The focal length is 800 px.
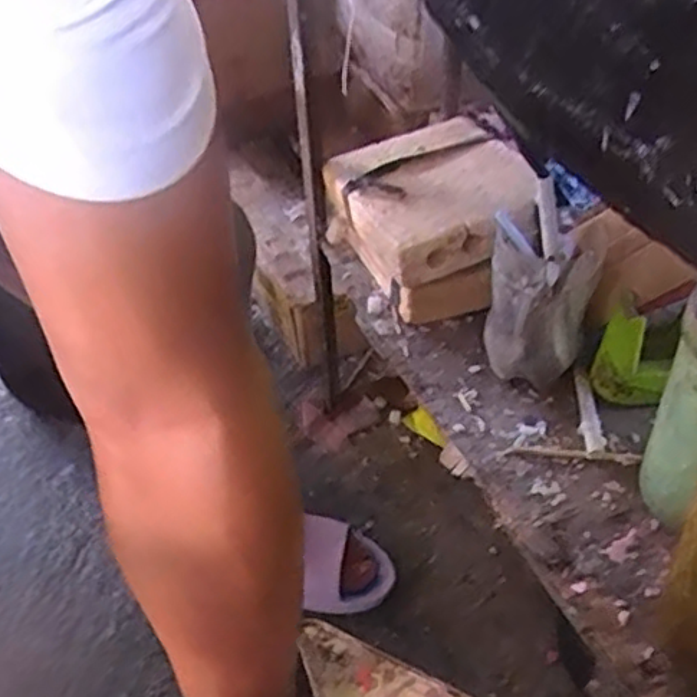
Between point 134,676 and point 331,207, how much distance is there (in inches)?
22.43

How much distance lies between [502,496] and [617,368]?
0.173m

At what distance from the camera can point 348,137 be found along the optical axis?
1607 millimetres

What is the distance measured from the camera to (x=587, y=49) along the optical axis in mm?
412

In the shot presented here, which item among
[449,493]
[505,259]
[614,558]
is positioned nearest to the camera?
[614,558]

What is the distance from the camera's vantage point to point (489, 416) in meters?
0.753

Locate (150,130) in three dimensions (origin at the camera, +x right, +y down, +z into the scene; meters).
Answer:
(-0.062, -0.068, 0.270)

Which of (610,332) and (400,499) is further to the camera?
(400,499)

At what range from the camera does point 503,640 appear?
88.4 cm

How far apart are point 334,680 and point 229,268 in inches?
11.34

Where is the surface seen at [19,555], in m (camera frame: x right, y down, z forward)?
(-0.418, 0.266, 1.035)

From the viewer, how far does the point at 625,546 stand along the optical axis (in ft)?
2.075

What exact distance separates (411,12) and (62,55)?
45.63 inches

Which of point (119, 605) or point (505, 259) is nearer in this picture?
point (505, 259)

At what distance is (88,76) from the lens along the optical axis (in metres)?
0.247

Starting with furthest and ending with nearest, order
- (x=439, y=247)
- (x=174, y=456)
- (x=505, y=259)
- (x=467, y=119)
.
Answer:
(x=467, y=119) → (x=439, y=247) → (x=505, y=259) → (x=174, y=456)

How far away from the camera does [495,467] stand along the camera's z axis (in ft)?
2.322

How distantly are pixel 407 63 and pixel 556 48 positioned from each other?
3.167ft

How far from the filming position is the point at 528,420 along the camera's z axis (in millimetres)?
743

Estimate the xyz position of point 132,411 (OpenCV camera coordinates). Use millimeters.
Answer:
(-88, 27, 338)

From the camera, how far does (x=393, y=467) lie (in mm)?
1105

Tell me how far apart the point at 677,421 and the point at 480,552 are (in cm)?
46.9

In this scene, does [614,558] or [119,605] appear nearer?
[614,558]
